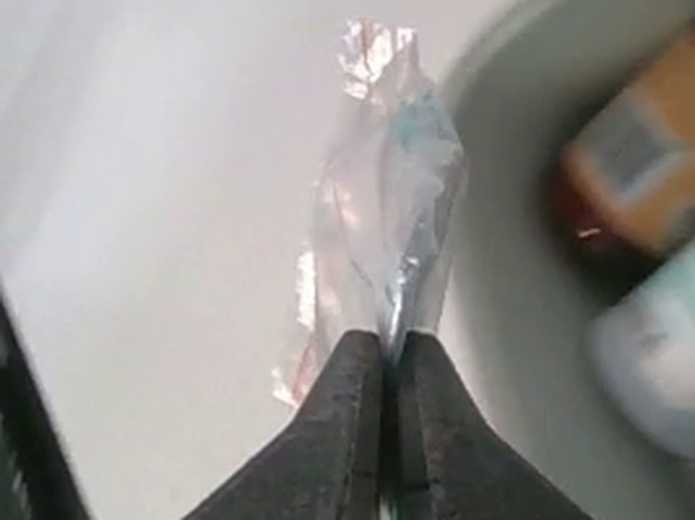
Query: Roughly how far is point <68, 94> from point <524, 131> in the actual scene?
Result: Roughly 39.1cm.
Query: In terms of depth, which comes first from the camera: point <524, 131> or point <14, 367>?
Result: Point <524, 131>.
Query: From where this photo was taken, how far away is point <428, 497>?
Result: Roughly 9.0cm.
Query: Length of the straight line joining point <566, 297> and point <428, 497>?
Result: Roughly 21.6cm.
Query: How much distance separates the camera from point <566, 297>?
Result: Roughly 29.9cm.
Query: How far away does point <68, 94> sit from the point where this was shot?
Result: Roughly 63.4cm.
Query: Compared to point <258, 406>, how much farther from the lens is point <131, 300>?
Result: Roughly 8.7cm.
